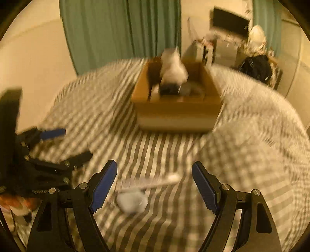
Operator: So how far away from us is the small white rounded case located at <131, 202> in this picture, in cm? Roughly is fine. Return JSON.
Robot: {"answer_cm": 17}
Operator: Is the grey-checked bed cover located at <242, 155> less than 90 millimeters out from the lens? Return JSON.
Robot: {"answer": false}
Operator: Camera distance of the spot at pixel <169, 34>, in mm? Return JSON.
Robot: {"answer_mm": 1695}
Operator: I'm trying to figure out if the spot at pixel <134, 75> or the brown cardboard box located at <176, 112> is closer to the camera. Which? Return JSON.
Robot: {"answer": "brown cardboard box located at <176, 112>"}
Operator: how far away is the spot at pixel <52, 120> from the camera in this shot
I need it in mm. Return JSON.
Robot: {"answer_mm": 210}
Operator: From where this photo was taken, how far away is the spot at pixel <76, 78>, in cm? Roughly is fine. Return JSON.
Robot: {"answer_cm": 54}
